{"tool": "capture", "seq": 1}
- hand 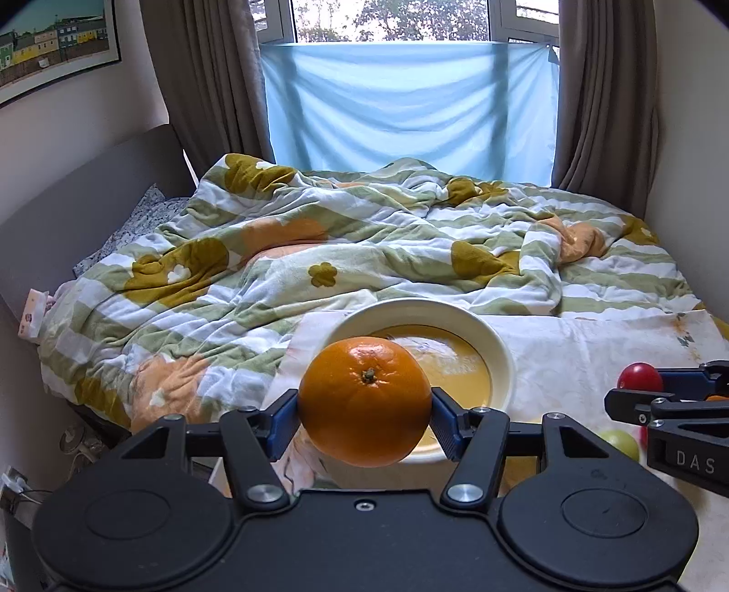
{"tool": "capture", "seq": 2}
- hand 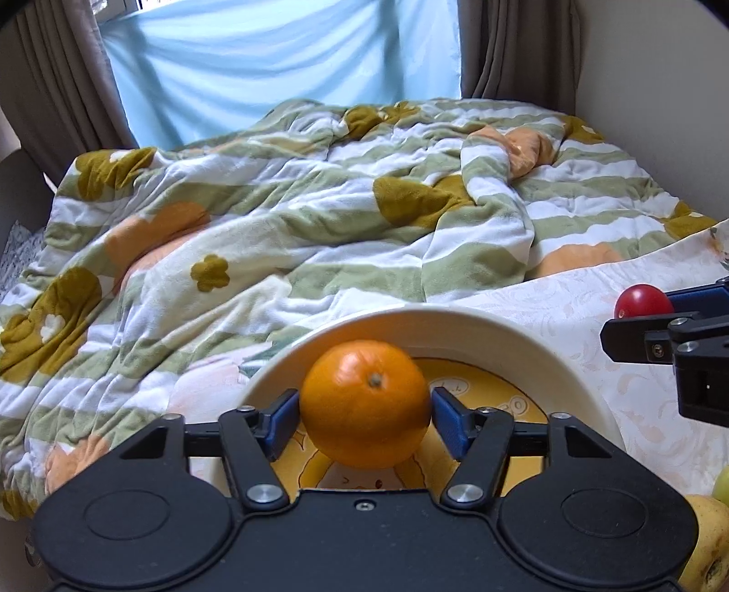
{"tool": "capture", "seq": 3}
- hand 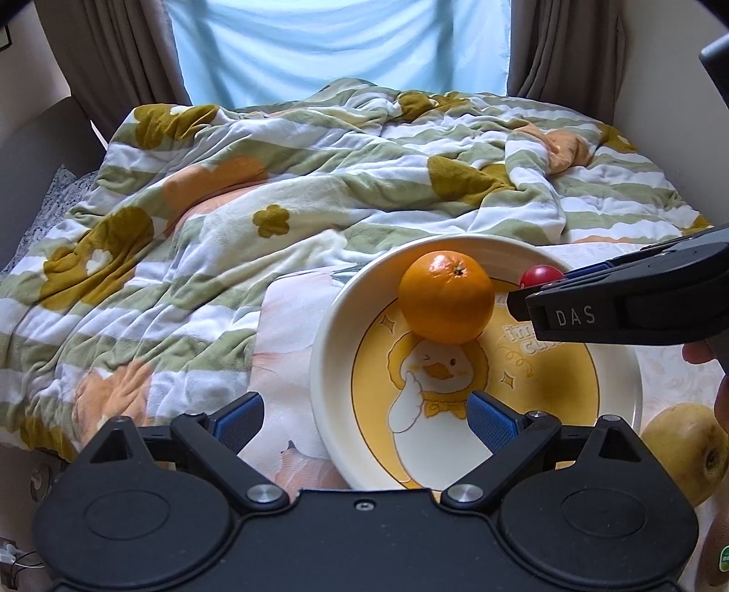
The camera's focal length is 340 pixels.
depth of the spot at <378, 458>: 6.7 inches
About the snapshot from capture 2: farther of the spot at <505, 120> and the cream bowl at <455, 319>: the spot at <505, 120>
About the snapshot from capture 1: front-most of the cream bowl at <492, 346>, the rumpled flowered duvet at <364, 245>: the cream bowl
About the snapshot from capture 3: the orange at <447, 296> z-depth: 7.0 inches
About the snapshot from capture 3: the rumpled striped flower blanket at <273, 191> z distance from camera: 22.4 inches
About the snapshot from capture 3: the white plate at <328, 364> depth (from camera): 7.2 inches
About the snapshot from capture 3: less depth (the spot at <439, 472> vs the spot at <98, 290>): the spot at <439, 472>
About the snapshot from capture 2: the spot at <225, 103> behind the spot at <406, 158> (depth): 12.3 inches
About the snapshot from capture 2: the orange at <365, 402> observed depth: 4.8 inches
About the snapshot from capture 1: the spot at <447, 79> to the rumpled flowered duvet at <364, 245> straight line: 37.2 inches
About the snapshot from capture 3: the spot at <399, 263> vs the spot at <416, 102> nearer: the spot at <399, 263>
